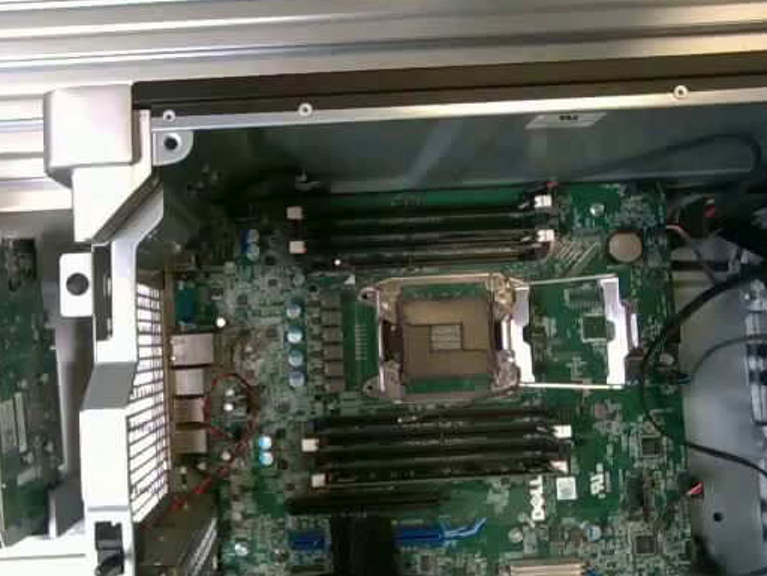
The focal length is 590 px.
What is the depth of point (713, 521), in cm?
36.7
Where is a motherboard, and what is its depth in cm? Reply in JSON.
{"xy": [421, 362], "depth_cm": 35.7}
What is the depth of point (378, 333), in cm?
35.5
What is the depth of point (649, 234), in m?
0.36
